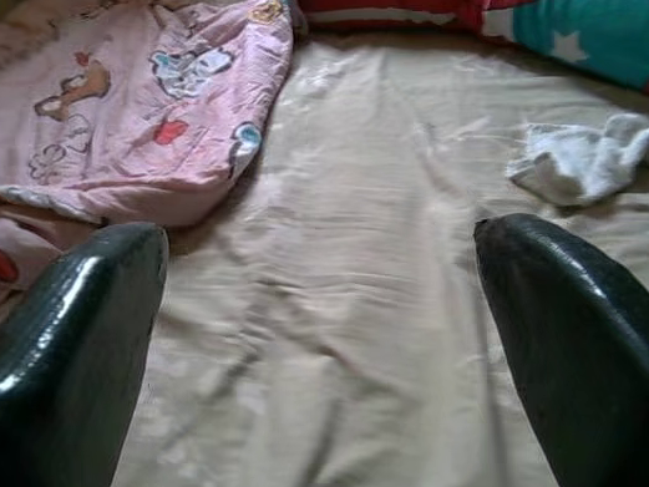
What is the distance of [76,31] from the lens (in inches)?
45.38

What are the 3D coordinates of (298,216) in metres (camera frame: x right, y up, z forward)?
(-0.034, 0.034, 0.616)

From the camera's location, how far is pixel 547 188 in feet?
1.937

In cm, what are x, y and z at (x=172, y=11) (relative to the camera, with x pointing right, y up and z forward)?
(-37.0, 56.1, 118.2)

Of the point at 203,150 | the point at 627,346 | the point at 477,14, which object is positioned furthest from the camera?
the point at 477,14

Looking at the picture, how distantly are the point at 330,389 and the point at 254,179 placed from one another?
0.345 meters

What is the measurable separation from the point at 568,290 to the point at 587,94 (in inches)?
30.41

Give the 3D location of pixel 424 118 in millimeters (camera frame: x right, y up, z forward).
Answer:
(146, 185, 743)

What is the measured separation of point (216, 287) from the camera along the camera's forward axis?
542 millimetres

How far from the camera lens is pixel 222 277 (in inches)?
21.76

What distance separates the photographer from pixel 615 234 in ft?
1.772

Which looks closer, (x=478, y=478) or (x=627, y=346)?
(x=627, y=346)

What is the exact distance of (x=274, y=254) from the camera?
0.570 m

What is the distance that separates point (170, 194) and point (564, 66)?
2.074 feet

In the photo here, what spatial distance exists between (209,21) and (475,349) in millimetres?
936

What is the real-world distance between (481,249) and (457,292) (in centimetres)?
40.7

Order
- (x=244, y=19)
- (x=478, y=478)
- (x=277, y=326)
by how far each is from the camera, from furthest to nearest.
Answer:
1. (x=244, y=19)
2. (x=277, y=326)
3. (x=478, y=478)

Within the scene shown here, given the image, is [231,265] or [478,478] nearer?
[478,478]

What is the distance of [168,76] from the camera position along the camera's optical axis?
91.5 cm

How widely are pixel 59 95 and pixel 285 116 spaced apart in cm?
47.9

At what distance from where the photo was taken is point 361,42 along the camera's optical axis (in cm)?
95.7

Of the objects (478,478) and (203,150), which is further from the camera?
(203,150)

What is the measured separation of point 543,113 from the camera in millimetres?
714
